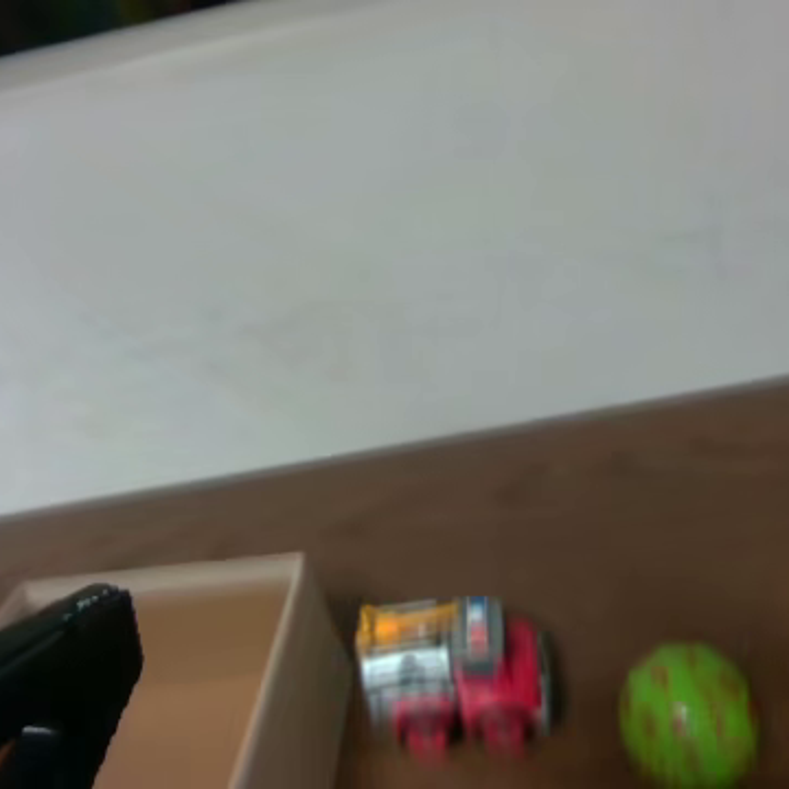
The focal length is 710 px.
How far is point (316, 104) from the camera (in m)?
0.495
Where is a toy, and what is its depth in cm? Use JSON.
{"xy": [687, 715], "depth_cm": 32.7}
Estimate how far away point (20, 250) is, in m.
0.546
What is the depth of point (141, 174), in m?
0.517
